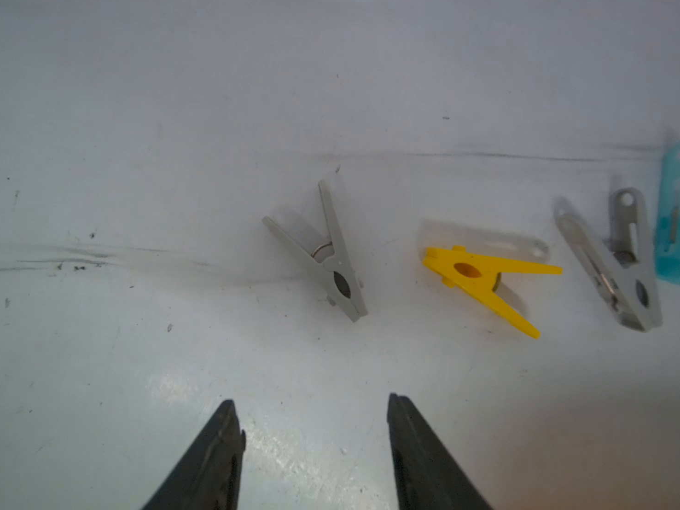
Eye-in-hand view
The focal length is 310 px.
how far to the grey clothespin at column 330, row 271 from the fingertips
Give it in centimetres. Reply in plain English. Roughly 5.7 cm.
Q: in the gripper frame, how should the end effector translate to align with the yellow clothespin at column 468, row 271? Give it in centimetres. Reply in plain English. 7.1 cm to the right and 1.4 cm up.
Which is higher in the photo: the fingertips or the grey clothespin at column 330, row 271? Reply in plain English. In the photo, the grey clothespin at column 330, row 271 appears higher than the fingertips.
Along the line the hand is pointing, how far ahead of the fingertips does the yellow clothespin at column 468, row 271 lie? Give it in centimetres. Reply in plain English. Around 5.1 cm forward.
